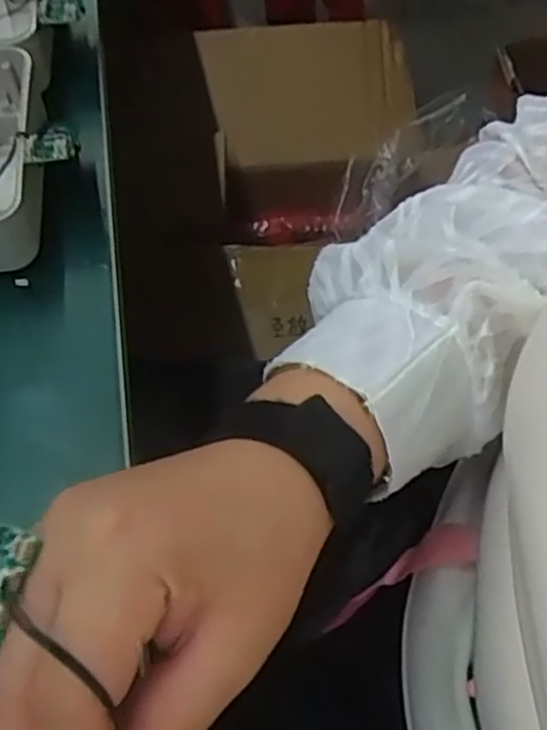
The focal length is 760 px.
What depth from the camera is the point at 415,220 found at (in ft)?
1.097

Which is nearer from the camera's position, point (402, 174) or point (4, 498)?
point (4, 498)

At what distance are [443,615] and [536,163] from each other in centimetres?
21.1

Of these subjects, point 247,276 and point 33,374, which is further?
point 247,276

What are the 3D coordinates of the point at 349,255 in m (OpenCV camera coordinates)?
(0.032, -0.046, 0.320)

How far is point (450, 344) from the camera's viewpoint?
296 mm

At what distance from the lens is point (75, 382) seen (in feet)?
1.159

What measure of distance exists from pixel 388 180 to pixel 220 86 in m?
0.283

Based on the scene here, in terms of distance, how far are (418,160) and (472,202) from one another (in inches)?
19.37

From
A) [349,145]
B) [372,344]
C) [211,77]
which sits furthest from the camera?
[349,145]

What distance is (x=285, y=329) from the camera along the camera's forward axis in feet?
2.457

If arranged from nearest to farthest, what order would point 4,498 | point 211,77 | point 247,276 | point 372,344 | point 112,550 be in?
point 112,550 → point 372,344 → point 4,498 → point 247,276 → point 211,77

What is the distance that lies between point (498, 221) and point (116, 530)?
213 mm

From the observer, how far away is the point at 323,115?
1.015 meters

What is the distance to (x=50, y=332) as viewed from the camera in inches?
14.37

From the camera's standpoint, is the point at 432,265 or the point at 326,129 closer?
the point at 432,265

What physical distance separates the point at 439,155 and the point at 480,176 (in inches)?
19.09

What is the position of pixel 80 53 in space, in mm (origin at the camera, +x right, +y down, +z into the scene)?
(-123, -199, 477)

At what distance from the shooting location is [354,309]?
0.315m

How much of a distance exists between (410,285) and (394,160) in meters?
0.574

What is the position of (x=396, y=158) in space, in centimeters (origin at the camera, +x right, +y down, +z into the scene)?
(13.7, -23.0, 84.1)

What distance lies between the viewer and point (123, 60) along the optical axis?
879 millimetres

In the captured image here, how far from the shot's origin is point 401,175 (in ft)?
2.602
